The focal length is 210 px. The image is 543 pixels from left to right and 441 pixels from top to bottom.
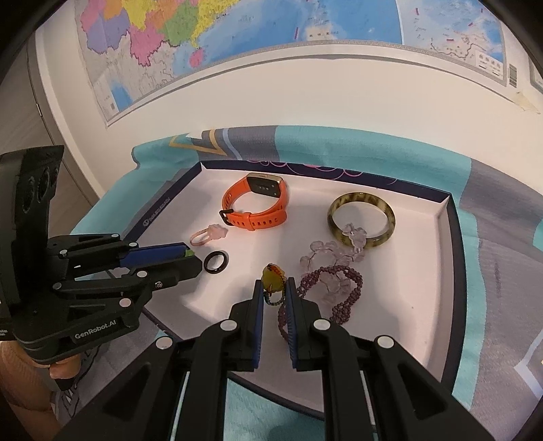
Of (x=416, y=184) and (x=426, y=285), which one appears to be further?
(x=416, y=184)

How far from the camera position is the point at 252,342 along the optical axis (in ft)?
0.240

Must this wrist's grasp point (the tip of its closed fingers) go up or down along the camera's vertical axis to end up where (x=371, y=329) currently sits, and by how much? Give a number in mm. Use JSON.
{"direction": "down", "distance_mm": 26}

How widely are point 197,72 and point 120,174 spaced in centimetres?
65.7

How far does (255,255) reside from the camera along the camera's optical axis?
0.175 meters

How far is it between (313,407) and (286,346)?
0.046 metres

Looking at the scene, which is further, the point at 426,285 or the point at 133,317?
the point at 426,285

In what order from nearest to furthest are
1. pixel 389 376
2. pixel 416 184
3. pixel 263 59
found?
pixel 389 376, pixel 416 184, pixel 263 59

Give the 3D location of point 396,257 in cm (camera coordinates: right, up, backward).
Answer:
(9.8, -1.8, -14.4)

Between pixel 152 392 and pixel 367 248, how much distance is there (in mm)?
163

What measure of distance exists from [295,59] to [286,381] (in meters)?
0.307

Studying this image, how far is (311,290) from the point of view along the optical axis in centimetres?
14.0

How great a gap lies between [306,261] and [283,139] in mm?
173

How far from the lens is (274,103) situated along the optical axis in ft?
0.783

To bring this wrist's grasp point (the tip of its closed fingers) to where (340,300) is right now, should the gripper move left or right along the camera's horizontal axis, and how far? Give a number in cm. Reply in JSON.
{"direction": "right", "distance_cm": 4.4}

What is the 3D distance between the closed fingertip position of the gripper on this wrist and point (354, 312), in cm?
5.7

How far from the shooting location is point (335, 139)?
0.222 m

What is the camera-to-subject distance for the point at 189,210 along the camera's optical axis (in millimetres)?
234

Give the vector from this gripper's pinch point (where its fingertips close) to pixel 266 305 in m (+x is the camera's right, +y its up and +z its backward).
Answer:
(-0.006, -0.014, -0.014)

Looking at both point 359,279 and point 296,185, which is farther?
point 296,185

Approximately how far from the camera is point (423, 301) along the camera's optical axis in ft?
0.383

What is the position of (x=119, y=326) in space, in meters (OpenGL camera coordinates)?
(-0.082, -0.049, -0.081)

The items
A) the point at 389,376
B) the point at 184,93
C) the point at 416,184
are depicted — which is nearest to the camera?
the point at 389,376

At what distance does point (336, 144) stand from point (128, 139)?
57.9 centimetres

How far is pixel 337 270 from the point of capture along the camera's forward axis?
13.0cm

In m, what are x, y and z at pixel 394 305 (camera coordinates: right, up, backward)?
(0.085, -0.049, -0.122)

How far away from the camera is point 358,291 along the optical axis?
0.410 ft
